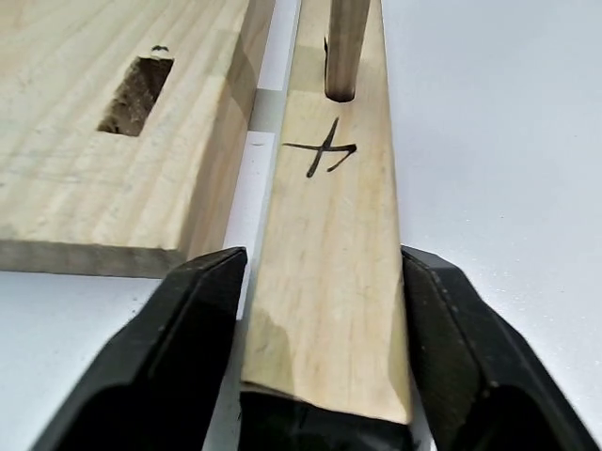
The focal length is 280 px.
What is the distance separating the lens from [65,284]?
94 mm

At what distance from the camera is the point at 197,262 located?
0.076 m

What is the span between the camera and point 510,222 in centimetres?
11.3

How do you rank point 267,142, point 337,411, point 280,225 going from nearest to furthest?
point 337,411, point 280,225, point 267,142

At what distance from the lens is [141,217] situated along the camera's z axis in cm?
8.9

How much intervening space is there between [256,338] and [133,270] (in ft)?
0.166

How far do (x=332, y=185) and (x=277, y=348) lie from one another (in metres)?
0.054

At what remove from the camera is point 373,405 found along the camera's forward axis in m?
0.066

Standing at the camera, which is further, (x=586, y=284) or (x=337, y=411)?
(x=586, y=284)

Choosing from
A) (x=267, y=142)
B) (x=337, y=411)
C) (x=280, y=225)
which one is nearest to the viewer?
(x=337, y=411)

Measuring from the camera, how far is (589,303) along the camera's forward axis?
10.0 cm

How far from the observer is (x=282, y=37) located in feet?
0.495

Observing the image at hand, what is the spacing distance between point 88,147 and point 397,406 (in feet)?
0.394

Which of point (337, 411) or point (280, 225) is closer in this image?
point (337, 411)

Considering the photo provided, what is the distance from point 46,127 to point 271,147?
7.9 cm

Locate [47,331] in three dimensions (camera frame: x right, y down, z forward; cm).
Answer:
(-8.1, 2.8, 8.7)

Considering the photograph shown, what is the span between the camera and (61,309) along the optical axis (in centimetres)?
9.0

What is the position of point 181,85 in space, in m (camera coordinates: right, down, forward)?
(-0.048, -0.057, 0.105)

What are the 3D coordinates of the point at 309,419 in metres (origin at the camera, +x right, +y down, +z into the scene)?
(0.000, 0.041, 0.065)

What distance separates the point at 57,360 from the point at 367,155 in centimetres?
11.6

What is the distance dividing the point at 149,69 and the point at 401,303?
0.135m

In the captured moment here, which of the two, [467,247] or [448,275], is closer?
[448,275]

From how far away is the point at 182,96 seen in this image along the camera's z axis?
0.332ft
